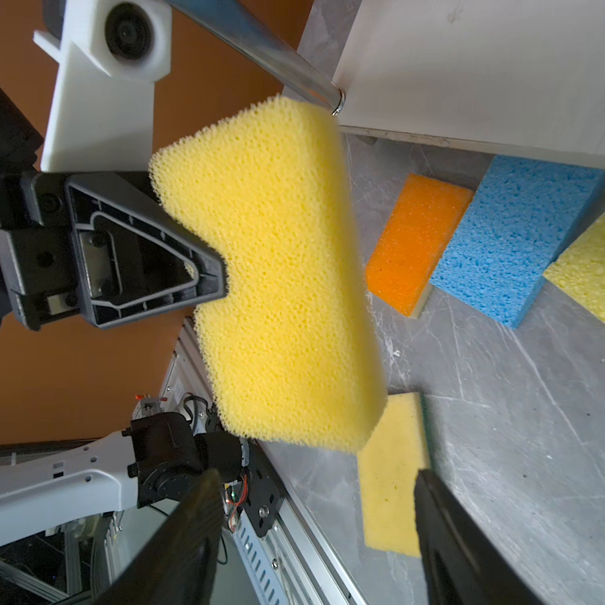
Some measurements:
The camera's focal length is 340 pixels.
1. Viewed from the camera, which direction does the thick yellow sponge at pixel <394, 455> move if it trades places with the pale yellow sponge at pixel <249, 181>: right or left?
left
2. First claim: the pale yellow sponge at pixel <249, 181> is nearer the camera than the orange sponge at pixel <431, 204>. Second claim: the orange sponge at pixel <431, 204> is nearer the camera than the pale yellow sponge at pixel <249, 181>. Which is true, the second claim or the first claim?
the first claim
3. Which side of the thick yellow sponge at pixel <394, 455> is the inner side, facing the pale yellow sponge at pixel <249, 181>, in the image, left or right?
left
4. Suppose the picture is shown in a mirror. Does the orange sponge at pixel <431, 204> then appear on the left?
yes
